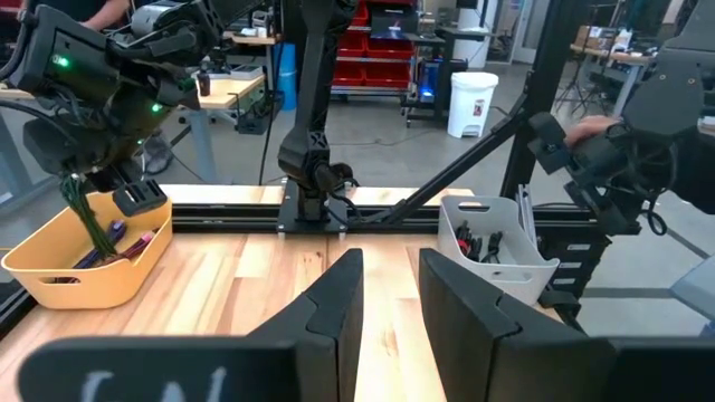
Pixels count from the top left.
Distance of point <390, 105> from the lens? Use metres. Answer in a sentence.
Its depth is about 4.57 metres.
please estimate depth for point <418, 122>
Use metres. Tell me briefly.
4.01 metres.
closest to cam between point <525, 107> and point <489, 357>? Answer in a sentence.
That would be point <489, 357>.
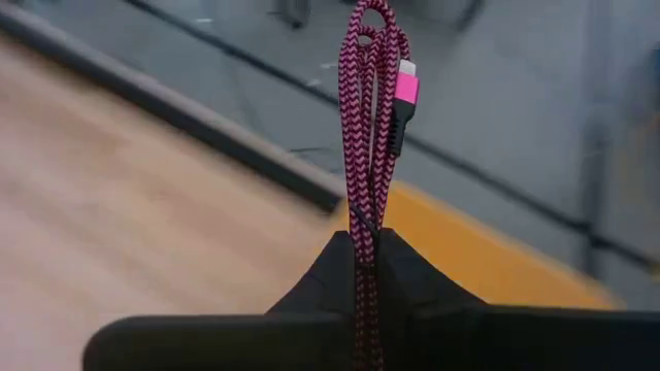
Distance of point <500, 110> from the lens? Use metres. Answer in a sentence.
Its depth is about 1.87 metres.
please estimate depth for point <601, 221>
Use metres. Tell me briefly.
1.56 metres.
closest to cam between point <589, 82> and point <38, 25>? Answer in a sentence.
That would be point <38, 25>.
